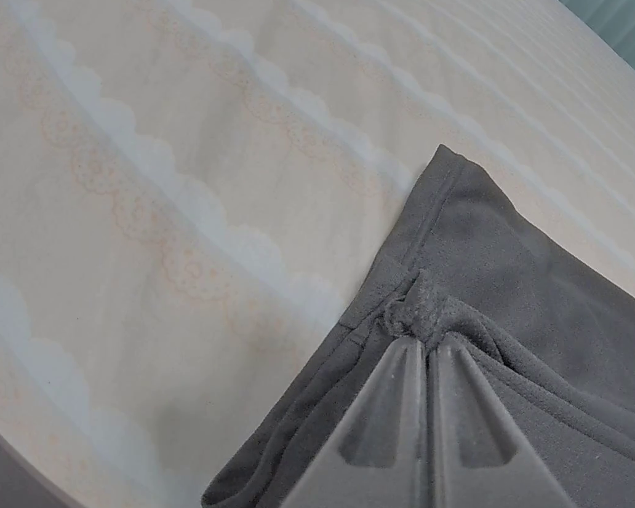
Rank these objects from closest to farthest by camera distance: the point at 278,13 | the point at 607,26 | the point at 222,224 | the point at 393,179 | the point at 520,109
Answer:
1. the point at 222,224
2. the point at 393,179
3. the point at 278,13
4. the point at 520,109
5. the point at 607,26

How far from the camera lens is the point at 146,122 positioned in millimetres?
130

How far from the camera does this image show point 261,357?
0.112 m

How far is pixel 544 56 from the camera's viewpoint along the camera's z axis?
0.297 meters

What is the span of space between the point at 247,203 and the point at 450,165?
0.100 metres

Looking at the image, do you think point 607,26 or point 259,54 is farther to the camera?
point 607,26

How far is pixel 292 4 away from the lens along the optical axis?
189mm

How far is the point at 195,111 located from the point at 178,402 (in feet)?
0.376

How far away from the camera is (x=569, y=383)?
118mm

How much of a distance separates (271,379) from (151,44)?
0.167 meters

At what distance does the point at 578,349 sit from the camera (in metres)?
0.127

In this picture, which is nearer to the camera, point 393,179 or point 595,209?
point 393,179

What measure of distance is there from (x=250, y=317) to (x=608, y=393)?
0.178 m

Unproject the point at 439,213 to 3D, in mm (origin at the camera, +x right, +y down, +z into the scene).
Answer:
(56, -18, 140)

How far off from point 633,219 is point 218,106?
0.349m

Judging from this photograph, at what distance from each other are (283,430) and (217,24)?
202mm

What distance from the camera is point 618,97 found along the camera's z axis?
0.351 meters

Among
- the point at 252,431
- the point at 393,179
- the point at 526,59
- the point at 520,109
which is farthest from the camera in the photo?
the point at 526,59

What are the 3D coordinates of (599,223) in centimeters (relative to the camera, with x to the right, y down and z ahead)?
(21.7, -1.4, 18.6)

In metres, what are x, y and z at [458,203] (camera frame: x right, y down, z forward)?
(0.067, -0.023, 0.143)

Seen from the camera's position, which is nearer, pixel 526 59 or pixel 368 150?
pixel 368 150

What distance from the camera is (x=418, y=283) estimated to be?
0.404 ft

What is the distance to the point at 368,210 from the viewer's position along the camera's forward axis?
143mm
